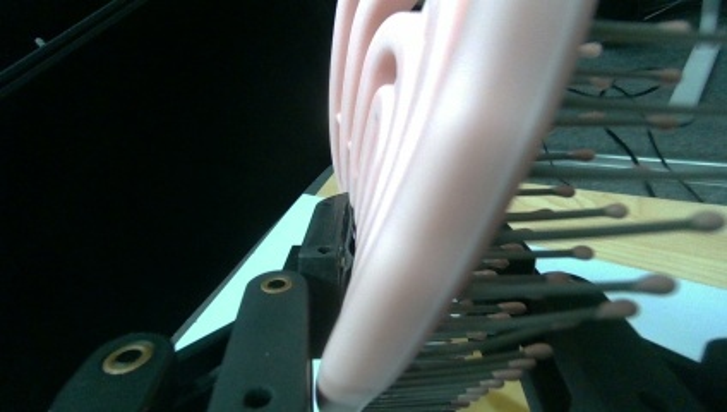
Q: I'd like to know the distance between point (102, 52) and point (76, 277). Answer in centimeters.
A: 51.1 cm
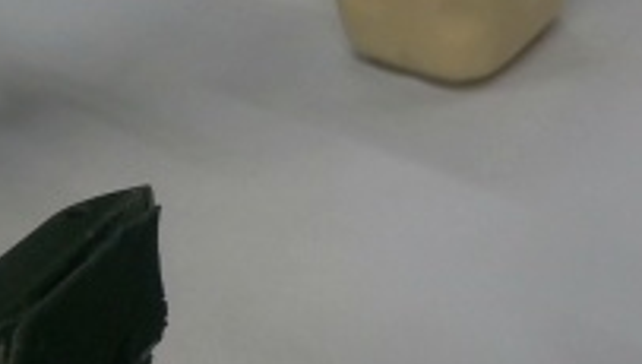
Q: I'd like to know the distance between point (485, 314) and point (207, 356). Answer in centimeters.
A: 8.5 cm
